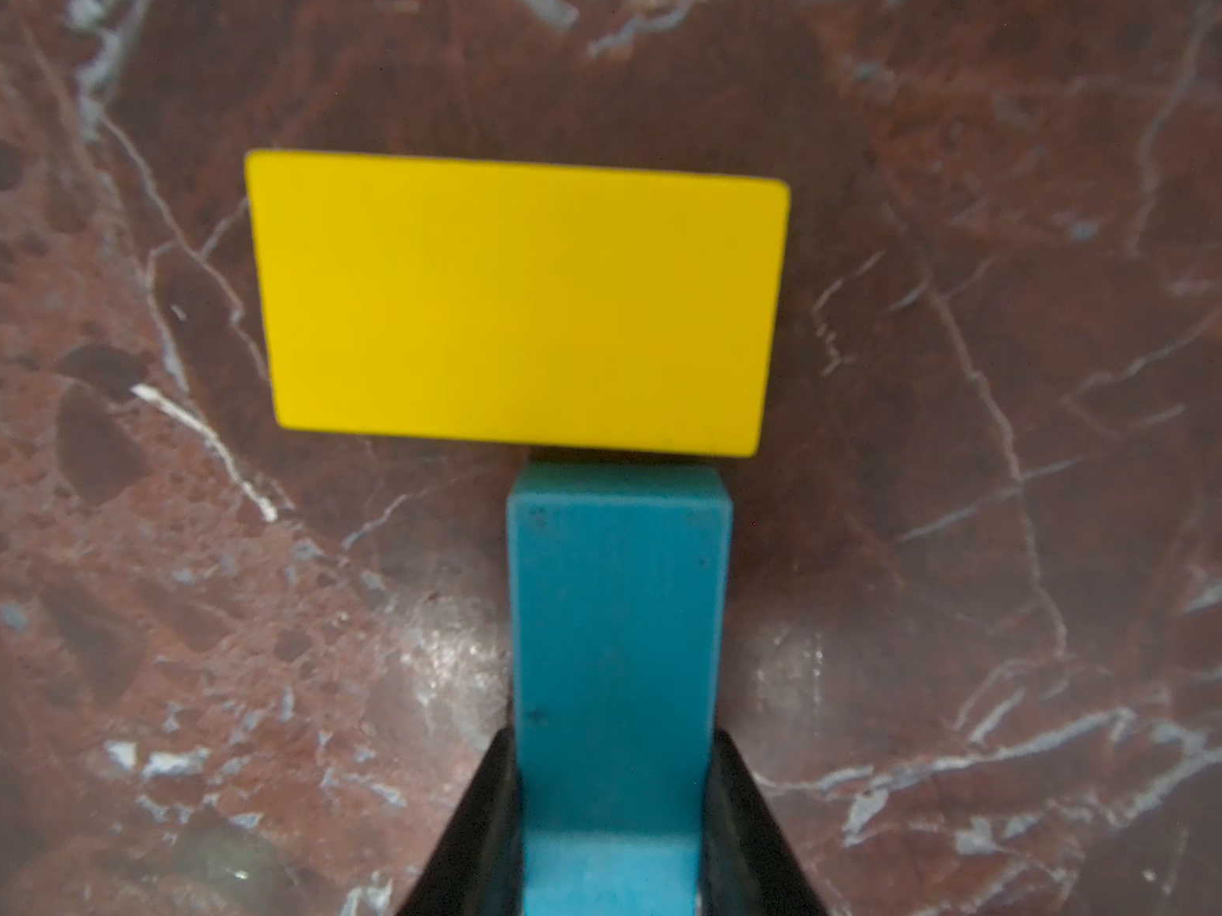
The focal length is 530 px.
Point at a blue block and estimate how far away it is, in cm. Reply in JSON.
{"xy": [616, 534], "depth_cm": 7.0}
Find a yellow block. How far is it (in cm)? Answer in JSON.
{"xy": [490, 302], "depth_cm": 6.1}
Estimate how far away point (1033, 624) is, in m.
0.089
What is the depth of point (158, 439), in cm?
8.3
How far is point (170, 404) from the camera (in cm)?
8.2
